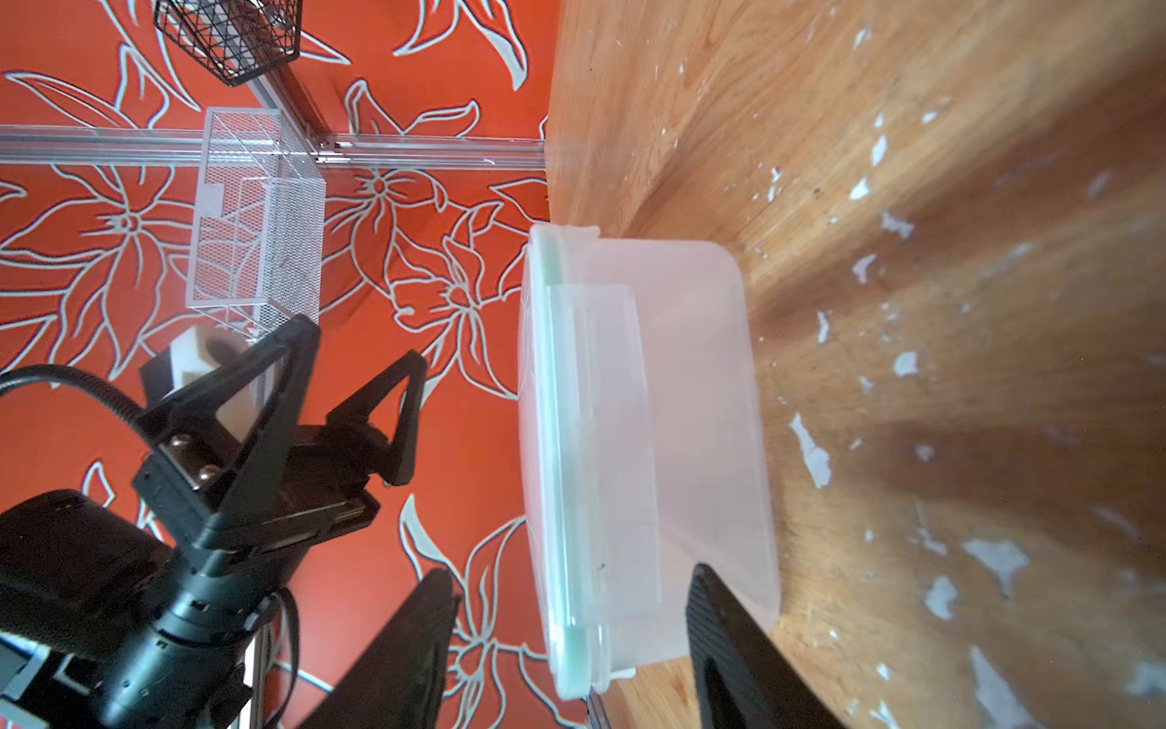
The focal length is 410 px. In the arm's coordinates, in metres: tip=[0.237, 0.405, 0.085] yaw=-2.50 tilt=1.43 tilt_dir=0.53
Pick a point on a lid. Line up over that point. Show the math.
Lid: pixel (585, 408)
Spot straight below the gripper: (849, 556)
Offset right in the image ~ -0.030 m
Offset up in the image ~ 0.028 m
Image right, in the arm's axes = (cos(yaw), sin(yaw)) = (cos(-2.50), sin(-2.50)) = (-0.801, -0.598)
Image up, in the arm's axes = (-sin(yaw), cos(yaw)) = (0.598, -0.801)
Move = offset right * image right + offset up * image up = -0.030 * (-0.801, -0.598) + 0.028 * (0.598, -0.801) = (0.041, -0.004) m
Goal = tip + move = (0.237, 0.405) + (0.041, -0.004) = (0.278, 0.401) m
Distance to move = sqrt(0.041**2 + (-0.004)**2) = 0.041 m
Already lined up (within 0.02 m)? 0.041 >= 0.02, so no
